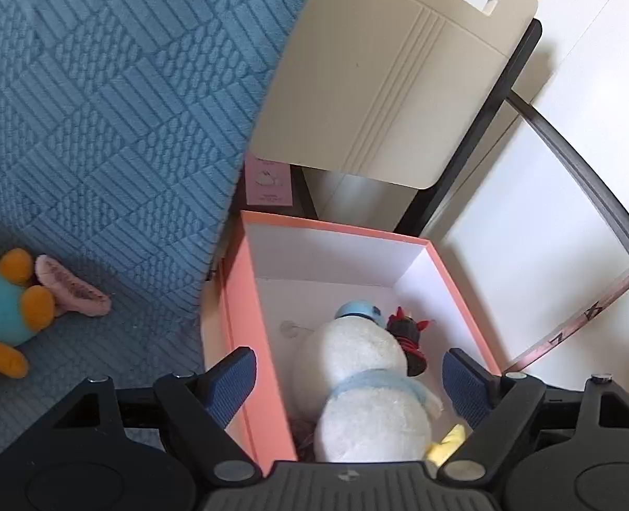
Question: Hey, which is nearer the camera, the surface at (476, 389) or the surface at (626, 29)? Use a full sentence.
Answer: In the comparison between the surface at (476, 389) and the surface at (626, 29), the closer to the camera is the surface at (476, 389).

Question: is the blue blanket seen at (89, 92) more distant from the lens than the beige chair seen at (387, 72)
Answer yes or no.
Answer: No.

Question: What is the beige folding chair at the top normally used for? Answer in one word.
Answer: Sitting

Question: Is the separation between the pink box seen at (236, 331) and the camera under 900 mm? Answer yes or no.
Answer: Yes.

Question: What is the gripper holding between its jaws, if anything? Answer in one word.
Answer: Nothing

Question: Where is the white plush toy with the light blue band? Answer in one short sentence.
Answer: It is inside the open box with pink edges.

